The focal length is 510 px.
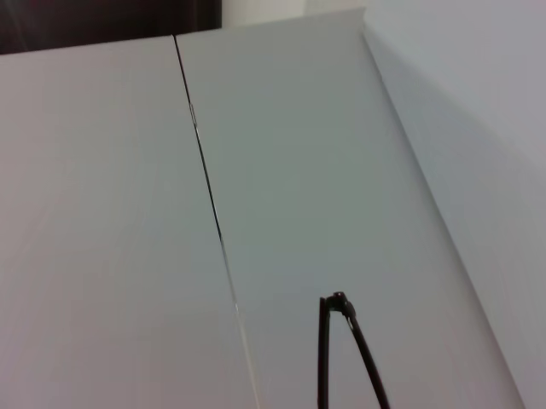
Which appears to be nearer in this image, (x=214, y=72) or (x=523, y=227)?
(x=523, y=227)

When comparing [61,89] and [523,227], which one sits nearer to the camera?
[523,227]

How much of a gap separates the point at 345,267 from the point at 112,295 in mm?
308

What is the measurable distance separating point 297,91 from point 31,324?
0.496 meters

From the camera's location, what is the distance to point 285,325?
0.668m

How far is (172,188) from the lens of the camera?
73.1 cm

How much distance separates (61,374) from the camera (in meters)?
0.623

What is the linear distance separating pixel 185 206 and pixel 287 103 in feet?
0.754

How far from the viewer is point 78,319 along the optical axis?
2.131 feet

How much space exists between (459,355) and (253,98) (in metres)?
0.468

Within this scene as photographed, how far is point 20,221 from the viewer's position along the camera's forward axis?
69.3 cm

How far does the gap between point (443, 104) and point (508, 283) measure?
0.245 meters

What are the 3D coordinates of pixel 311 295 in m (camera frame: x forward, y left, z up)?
(0.685, -0.044, -0.119)

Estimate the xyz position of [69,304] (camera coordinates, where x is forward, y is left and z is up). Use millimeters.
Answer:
(656, 263, -124)

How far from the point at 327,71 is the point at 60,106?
40.9cm

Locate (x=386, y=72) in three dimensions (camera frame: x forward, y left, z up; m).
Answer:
(0.802, -0.167, 0.206)

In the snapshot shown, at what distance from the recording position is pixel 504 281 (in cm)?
64.2

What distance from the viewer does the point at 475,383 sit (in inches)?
25.62

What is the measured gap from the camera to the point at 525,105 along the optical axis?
567 mm

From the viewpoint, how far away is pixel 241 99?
797mm
